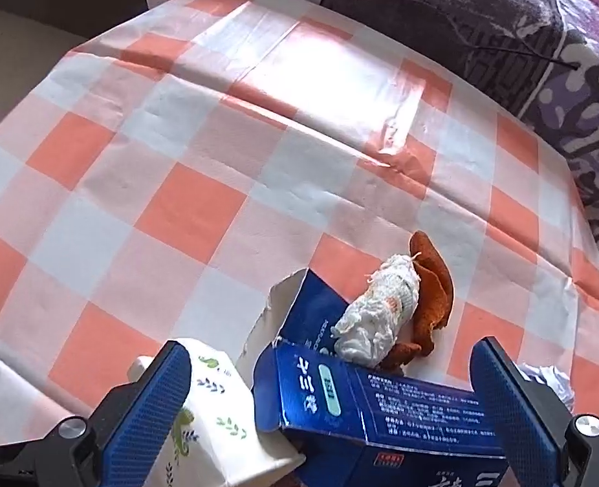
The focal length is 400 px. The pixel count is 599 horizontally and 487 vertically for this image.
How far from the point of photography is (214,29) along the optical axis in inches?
12.84

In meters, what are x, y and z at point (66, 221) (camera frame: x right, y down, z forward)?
(-0.157, -0.014, 0.235)

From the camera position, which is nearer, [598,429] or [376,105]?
[598,429]

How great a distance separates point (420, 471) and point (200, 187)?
0.215 metres

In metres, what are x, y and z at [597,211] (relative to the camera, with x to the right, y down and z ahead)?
(0.385, -0.041, 0.411)

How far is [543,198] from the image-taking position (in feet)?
1.059

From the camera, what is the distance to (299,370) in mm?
173

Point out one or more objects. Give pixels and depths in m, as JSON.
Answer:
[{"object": "long dark-blue cardboard box", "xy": [391, 434], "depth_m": 0.158}, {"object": "orange-and-white checked tablecloth", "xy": [184, 174], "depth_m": 0.263}]

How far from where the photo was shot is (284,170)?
0.275 meters

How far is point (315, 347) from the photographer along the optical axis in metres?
0.201

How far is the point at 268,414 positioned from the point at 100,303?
13.2 centimetres

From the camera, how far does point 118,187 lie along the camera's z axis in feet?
0.822

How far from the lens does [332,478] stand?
0.150 m

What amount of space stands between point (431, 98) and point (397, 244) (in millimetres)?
162

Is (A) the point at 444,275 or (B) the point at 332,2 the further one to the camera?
(B) the point at 332,2

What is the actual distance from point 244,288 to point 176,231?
0.189 ft

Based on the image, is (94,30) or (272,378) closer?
(272,378)

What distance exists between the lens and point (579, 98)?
34.8cm
